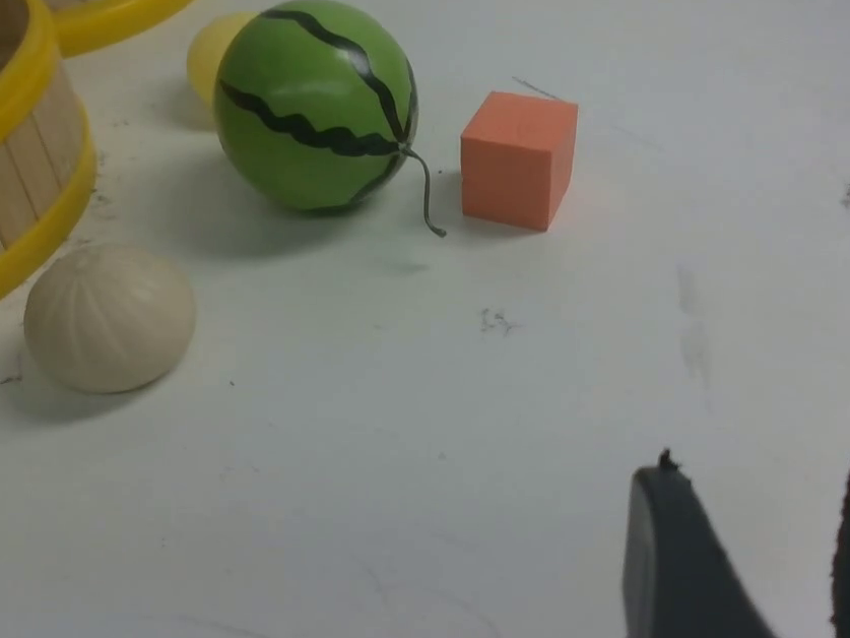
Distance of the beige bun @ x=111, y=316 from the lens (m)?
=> About 0.281 m
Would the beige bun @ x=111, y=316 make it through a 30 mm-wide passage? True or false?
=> False
